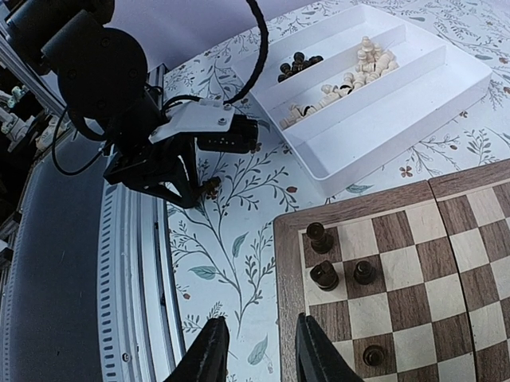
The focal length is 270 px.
the white tray at (356,134) offset from the jaw tips along pointing direction - 9 inches
measured fingertip distance to the chessboard at (433,238) - 6 inches
the white tray at (356,134) lateral offset relative to the gripper - 4 inches right
